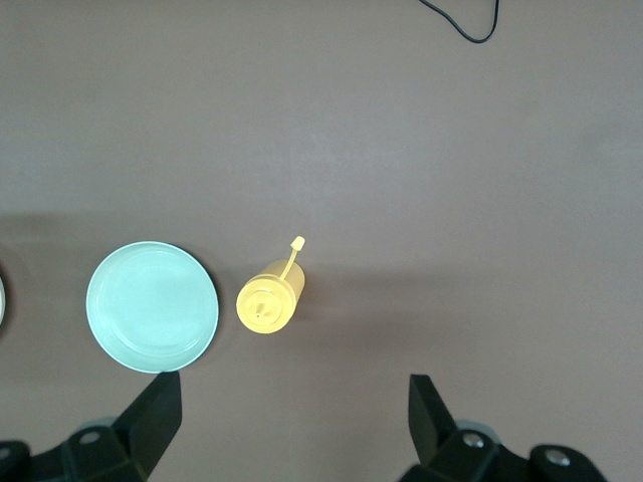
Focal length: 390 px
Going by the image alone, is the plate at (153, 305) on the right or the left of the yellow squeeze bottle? Left
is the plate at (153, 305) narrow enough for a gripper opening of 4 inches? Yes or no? No
